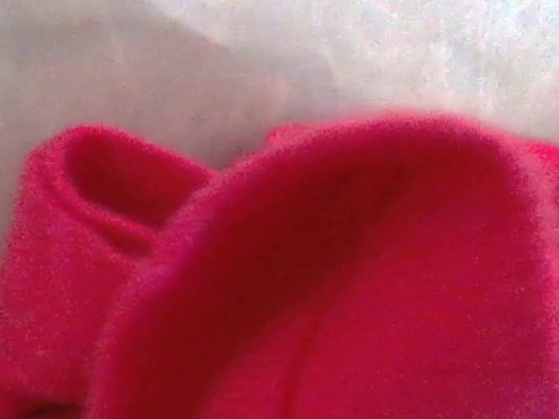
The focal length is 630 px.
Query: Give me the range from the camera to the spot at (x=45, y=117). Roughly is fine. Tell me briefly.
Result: Approximately 0.06 m.
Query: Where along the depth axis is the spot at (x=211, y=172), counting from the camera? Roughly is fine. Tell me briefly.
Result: Maybe 0.07 m.
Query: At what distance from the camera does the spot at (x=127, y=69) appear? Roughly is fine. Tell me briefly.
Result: 0.06 m from the camera.
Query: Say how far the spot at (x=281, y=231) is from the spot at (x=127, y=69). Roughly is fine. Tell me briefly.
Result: Around 0.02 m.
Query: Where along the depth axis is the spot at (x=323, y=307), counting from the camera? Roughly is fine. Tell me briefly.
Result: Somewhere near 0.06 m.
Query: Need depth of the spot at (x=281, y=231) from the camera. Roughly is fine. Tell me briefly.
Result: Around 0.06 m.
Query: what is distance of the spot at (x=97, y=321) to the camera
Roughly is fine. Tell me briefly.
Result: Looks like 0.06 m.
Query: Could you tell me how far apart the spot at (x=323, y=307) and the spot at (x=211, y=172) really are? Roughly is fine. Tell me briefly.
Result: Straight line: 0.02 m.
